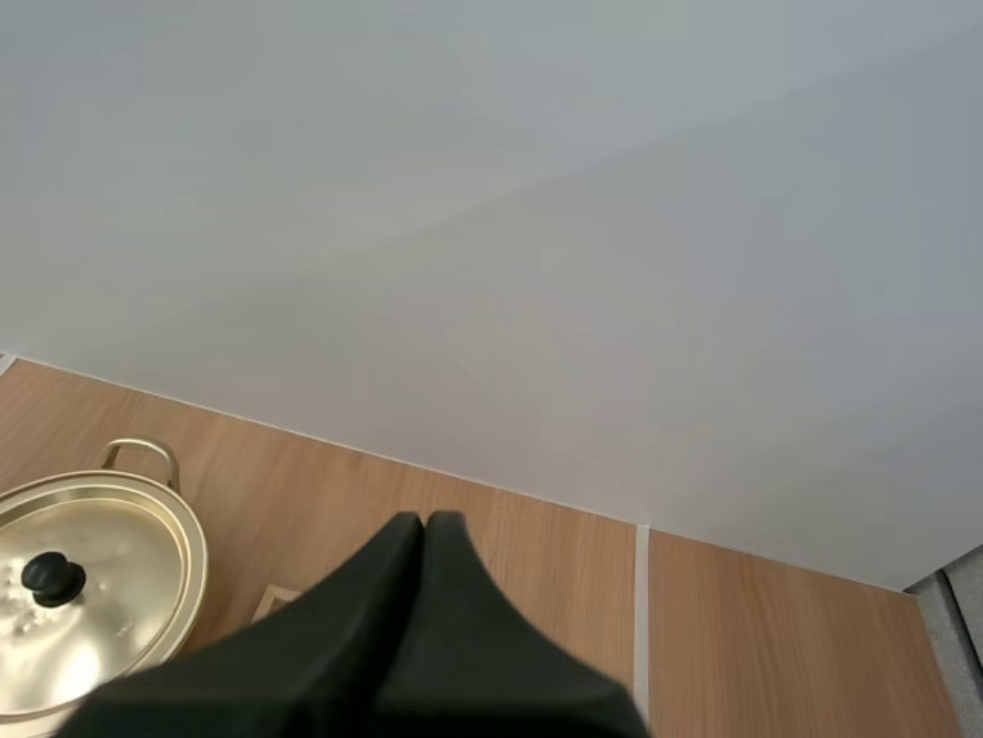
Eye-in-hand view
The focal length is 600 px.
### Poking the small black round knob at (56, 580) so it moves toward the image's vertical centre line: right or left side?
Left

### Suppose the pot at (103, 552) moved straight down the image without any sideways drift. Would it end up in the left half of the frame?
Yes

### If a printed copy of the photo were rotated by 180 degrees twice, where would the pot at (103, 552) be, right or left?
Left

